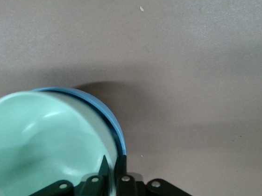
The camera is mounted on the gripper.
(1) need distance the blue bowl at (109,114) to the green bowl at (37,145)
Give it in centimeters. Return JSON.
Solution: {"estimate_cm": 8.1}
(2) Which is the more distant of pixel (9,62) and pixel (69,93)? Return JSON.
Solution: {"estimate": "pixel (9,62)"}
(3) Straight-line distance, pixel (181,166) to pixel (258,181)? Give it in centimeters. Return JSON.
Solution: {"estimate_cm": 9.0}
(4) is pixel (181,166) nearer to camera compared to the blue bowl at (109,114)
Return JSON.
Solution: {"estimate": false}
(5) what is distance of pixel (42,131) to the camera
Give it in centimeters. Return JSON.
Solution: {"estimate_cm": 17.4}
